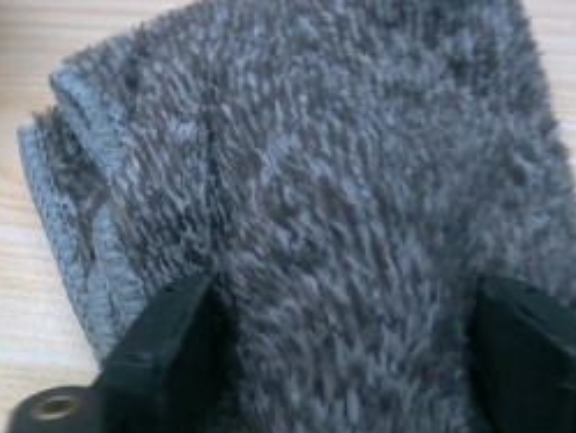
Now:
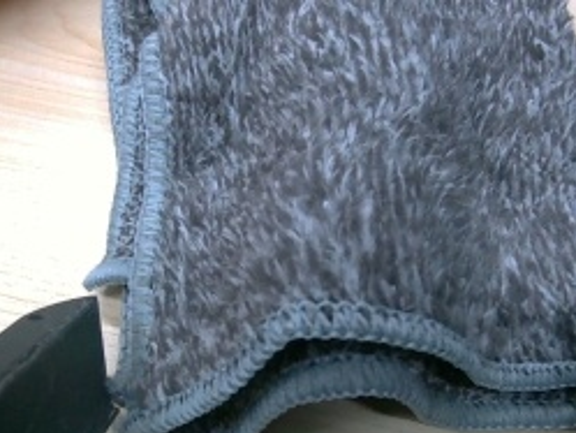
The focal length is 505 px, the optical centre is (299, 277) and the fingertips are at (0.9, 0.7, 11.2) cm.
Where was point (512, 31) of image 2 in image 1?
[493, 149]
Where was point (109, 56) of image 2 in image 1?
[49, 225]
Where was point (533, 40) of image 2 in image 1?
[514, 158]
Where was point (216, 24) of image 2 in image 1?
[177, 197]
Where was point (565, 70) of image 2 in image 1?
[551, 196]
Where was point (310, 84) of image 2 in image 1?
[290, 297]
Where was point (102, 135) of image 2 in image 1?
[48, 307]
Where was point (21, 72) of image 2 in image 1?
out of view
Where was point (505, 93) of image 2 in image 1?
[484, 234]
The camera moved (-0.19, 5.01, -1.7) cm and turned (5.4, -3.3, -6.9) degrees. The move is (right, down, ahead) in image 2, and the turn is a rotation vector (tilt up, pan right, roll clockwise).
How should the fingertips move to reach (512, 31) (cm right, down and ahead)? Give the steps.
In image 1: (493, 149)
Lens distortion: small
Without the rotation = (493, 149) rotated by (-5.4, 3.3, 6.9) degrees = (535, 222)
Disparity in y = 222 - 31 = 191 px
Pixels from centre = 222 - 277 = -55 px
Depth = (focal length × move down - pixels from centre × move ahead) / disparity = (505 × 5.01 - (-55) × (-1.7)) / 191 = (2530.05 - 93.5) / 191 = 2436.55 / 191 = 12.8 cm
Right of the camera = (x - centre x) × depth / focal length = (512 - 299) × 12.8 / 505 = 5.4 cm
Down from the camera = (y - centre y) × depth / focal length = (31 - 277) × 12.8 / 505 = -6.2 cm
From the fingertips = (right, down, depth) - fingertips = (5.4, -6.2, 12.8) - (0.9, 0.7, 11.2) = (4.5, -6.9, 1.6) cm
Would the fingertips close on that exact spot? no
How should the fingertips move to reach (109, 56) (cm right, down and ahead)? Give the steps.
In image 1: (49, 225)
Lens distortion: small
Without the rotation = (49, 225) rotated by (-5.4, 3.3, 6.9) degrees = (91, 246)
Disparity in y = 246 - 56 = 190 px
Pixels from centre = 246 - 277 = -31 px
Depth = (focal length × move down - pixels from centre × move ahead) / disparity = (505 × 5.01 - (-31) × (-1.7)) / 190 = (2530.05 - 52.7) / 190 = 2477.35 / 190 = 13.0 cm
Right of the camera = (x - centre x) × depth / focal length = (109 - 299) × 13.0 / 505 = -4.9 cm
Down from the camera = (y - centre y) × depth / focal length = (56 - 277) × 13.0 / 505 = -5.7 cm
From the fingertips = (right, down, depth) - fingertips = (-4.9, -5.7, 13.0) - (0.9, 0.7, 11.2) = (-5.8, -6.4, 1.8) cm
Would the fingertips close on that exact spot? no
